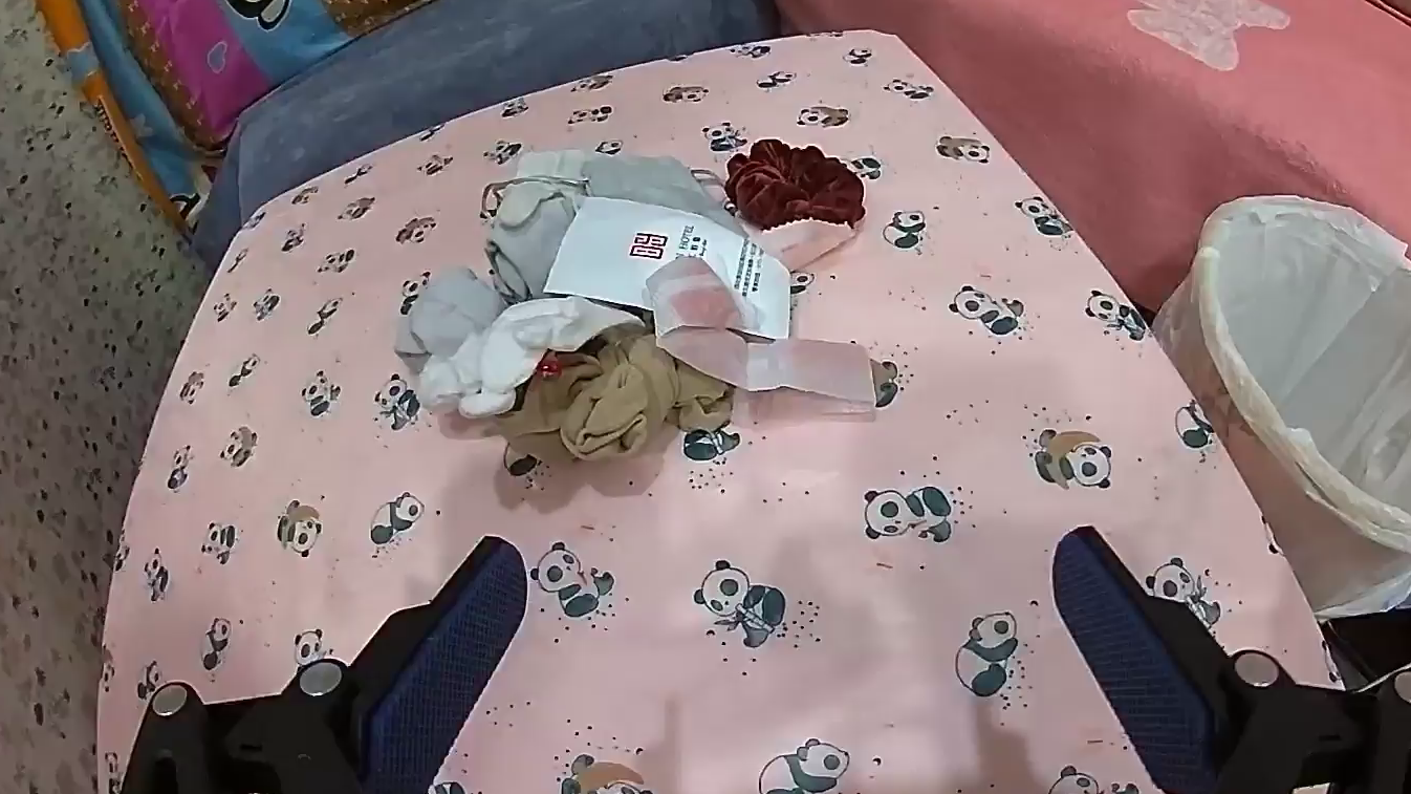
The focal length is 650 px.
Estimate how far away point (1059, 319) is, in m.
0.296
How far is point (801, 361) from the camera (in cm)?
27.1
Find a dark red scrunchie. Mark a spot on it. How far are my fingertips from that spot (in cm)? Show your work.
Where the fingertips would meet: at (789, 520), depth ≈ 13.1 cm
Dark red scrunchie: at (778, 183), depth ≈ 32.6 cm
Ahead = object depth - fingertip depth = 32.6 - 13.1 = 19.5 cm
Right of the fingertips ≈ -0.6 cm
Down from the fingertips ≈ -12.2 cm
Distance = √(ahead² + right² + down²) = √(19.5² + (-0.6)² + (-12.2)²) = 23.0 cm
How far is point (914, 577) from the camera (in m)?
0.227
